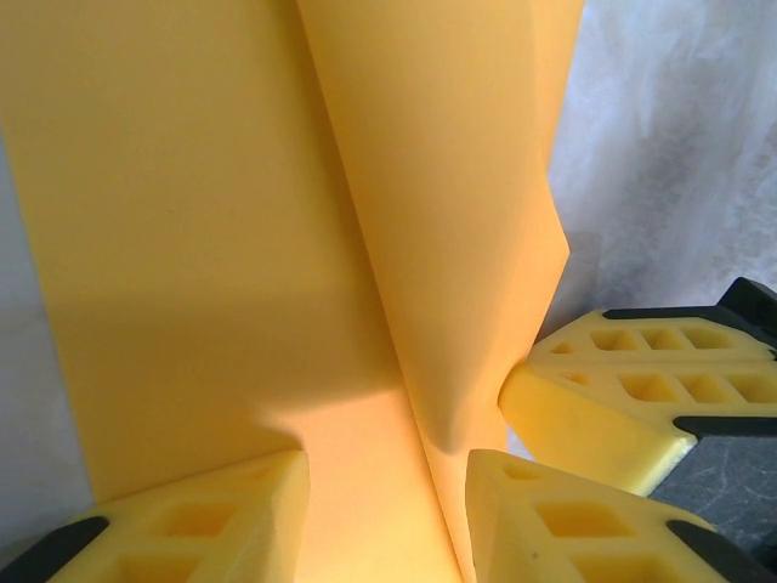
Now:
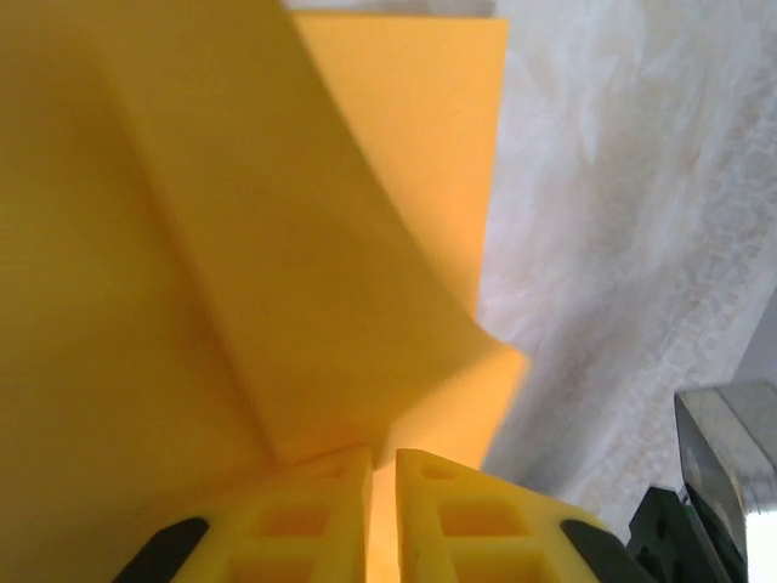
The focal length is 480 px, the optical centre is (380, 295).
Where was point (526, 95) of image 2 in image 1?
[597, 53]
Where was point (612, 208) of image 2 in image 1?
[658, 187]
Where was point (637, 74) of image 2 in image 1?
[694, 55]
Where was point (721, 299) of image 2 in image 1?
hidden
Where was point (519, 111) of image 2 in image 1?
[589, 68]
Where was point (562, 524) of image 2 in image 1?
on the gripper
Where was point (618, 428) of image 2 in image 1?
hidden
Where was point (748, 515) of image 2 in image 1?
out of view
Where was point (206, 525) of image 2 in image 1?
on the gripper
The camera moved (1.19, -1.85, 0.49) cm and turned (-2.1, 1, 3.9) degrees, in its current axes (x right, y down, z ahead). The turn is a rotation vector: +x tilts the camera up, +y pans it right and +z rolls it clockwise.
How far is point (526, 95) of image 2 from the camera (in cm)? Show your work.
Match in image 1: (597, 53)
Lens distortion: small
Corrected for the turn = (597, 53) rotated by (2.1, -1, -3.9) degrees = (573, 18)
Disparity in y = 18 - 95 = -77 px
Pixels from centre = 18 - 295 = -277 px
Depth = (focal length * move down - pixels from centre * move ahead) / disparity = (480 * (-1.85) - (-277) * 0.49) / (-77) = (-888 - (-135.73)) / (-77) = -752.27 / (-77) = 9.8 cm
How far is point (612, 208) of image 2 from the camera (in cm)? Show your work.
Match in image 1: (658, 187)
Lens distortion: small
Corrected for the turn = (658, 187) rotated by (2.1, -1, -3.9) degrees = (641, 151)
Disparity in y = 151 - 208 = -57 px
Pixels from centre = 151 - 295 = -144 px
Depth = (focal length * move down - pixels from centre * move ahead) / disparity = (480 * (-1.85) - (-144) * 0.49) / (-57) = (-888 - (-70.56)) / (-57) = -817.44 / (-57) = 14.3 cm
